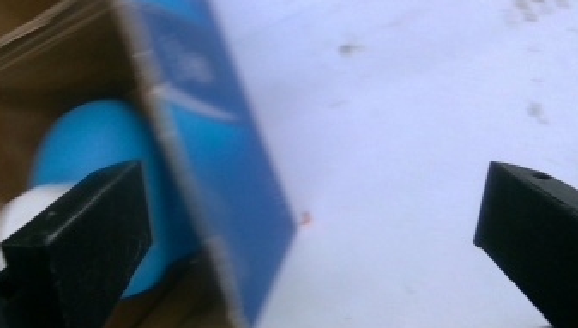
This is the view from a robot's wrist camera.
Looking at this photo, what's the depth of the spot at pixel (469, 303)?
296 millimeters
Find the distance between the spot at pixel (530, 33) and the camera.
269 millimeters
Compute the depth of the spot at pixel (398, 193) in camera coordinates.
292 millimeters
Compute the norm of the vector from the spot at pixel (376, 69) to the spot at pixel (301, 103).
62 millimeters
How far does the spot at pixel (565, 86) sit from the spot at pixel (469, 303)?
175 millimeters
